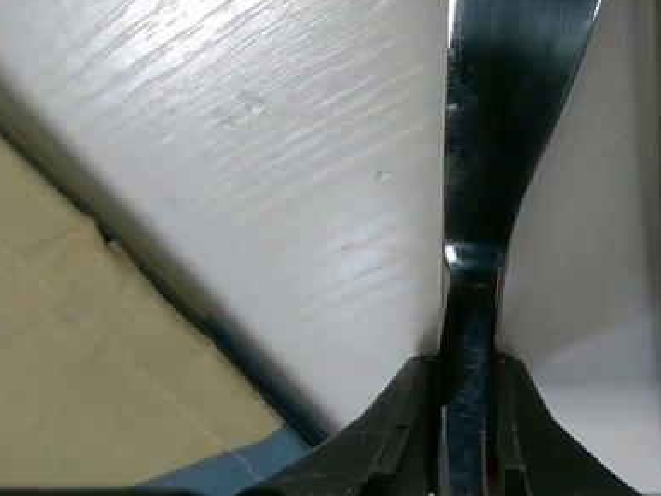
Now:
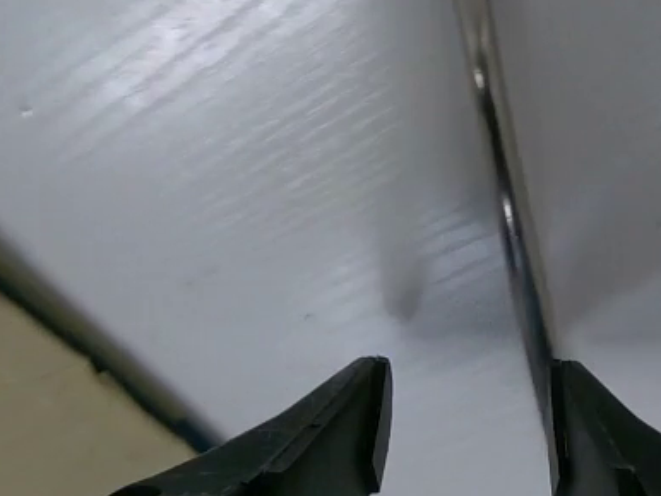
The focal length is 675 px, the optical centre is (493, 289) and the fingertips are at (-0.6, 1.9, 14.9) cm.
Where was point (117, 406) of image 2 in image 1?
[131, 286]
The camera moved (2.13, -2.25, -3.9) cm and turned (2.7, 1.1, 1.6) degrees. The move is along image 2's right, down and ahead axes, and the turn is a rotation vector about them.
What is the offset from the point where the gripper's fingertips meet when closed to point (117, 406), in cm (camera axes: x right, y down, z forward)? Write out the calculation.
Same point in image 1: (131, 286)
Lens distortion: small
Without the rotation = (131, 286) rotated by (-2.7, -1.1, -1.6) degrees = (114, 328)
Parallax in y = 328 - 406 = -78 px
Pixels from centre = 328 - 289 = 39 px
Depth = (focal length * move down - pixels from centre * move ahead) / parallax = (675 * (-2.25) - 39 * (-3.9)) / (-78) = (-1518.75 - (-152.1)) / (-78) = -1366.65 / (-78) = 17.5 cm
Right of the camera = (x - centre x) * depth / focal length = (117 - 493) * 17.5 / 675 = -9.7 cm
Down from the camera = (y - centre y) * depth / focal length = (406 - 289) * 17.5 / 675 = 3.0 cm
Offset = (right, down, depth) - fingertips = (-9.7, 3.0, 17.5) - (-0.6, 1.9, 14.9) = (-9.1, 1.1, 2.6) cm
If I closed now, would that point be between the fingertips? no
